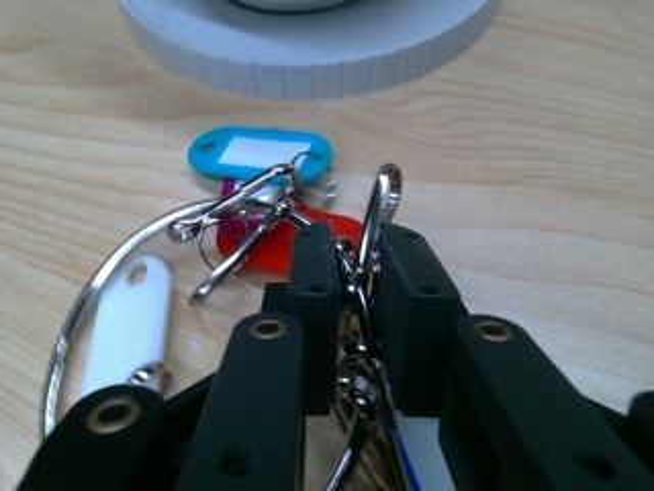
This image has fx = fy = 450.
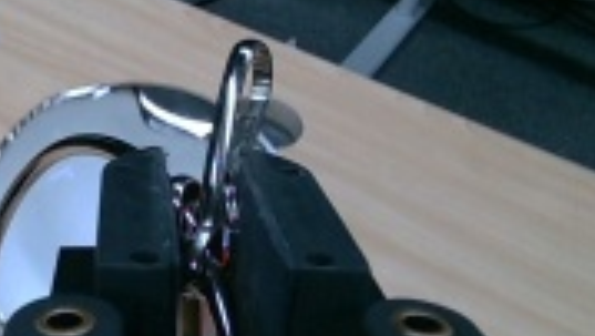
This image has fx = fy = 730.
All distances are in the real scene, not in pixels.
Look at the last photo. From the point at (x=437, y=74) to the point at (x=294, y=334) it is 63.3 in.
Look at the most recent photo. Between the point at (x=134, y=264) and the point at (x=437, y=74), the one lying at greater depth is the point at (x=437, y=74).
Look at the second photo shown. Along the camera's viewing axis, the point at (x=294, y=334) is 3.1 in out.
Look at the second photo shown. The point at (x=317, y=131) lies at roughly 18.6 in from the camera.
